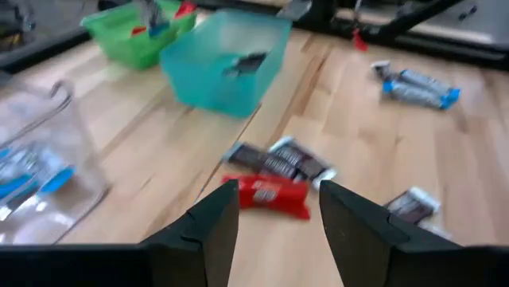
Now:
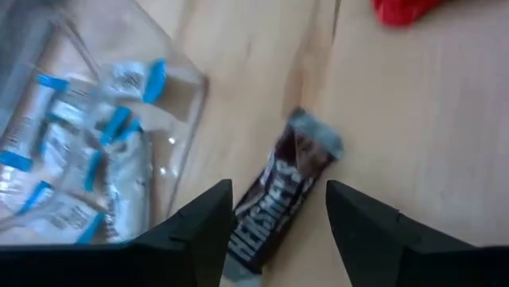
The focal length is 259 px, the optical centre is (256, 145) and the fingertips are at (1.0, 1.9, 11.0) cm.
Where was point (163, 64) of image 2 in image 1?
[76, 167]
